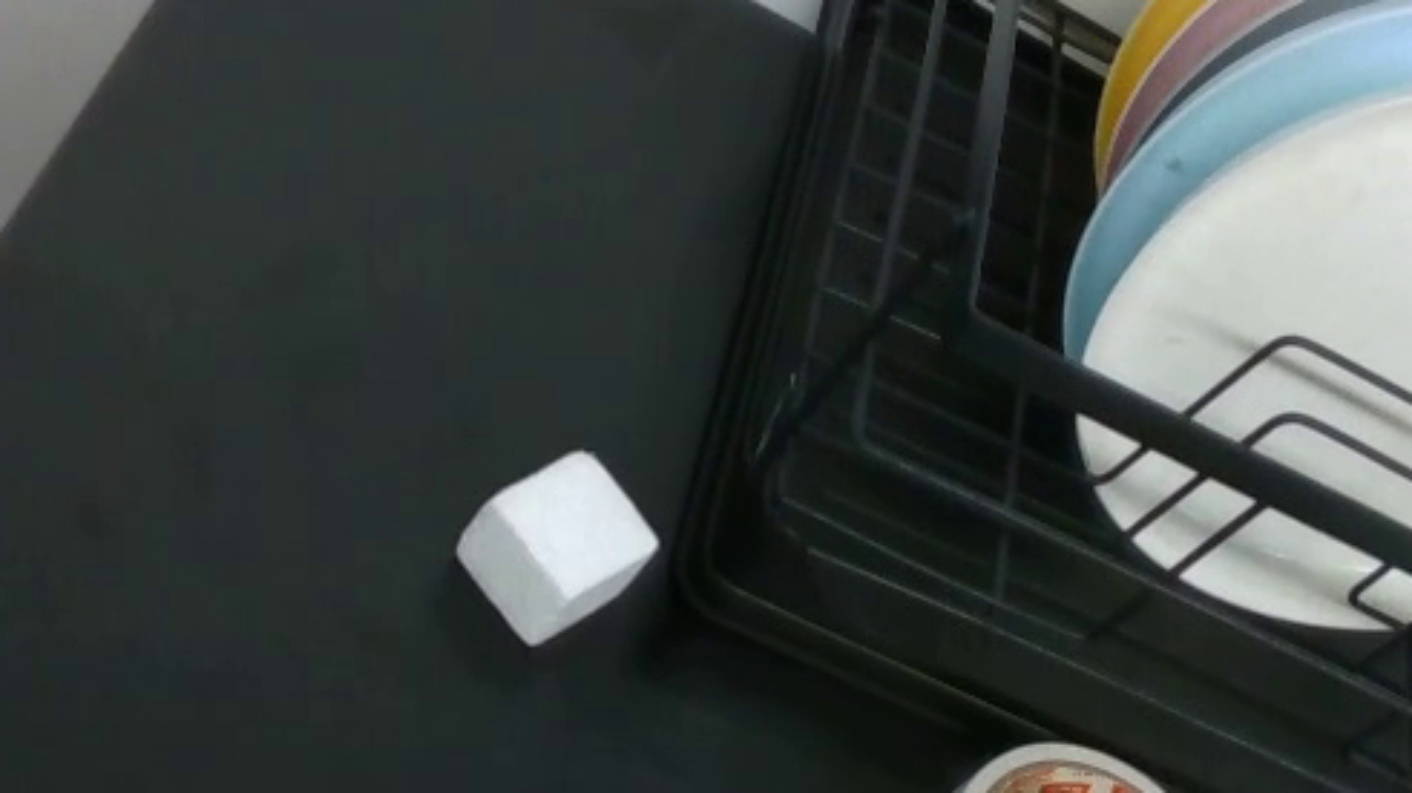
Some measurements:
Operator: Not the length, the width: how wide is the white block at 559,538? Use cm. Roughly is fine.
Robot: approximately 4cm
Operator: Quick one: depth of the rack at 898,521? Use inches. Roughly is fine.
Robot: approximately 21in
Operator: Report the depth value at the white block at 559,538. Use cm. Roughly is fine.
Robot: approximately 45cm
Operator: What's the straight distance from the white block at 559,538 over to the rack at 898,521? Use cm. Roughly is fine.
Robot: approximately 12cm
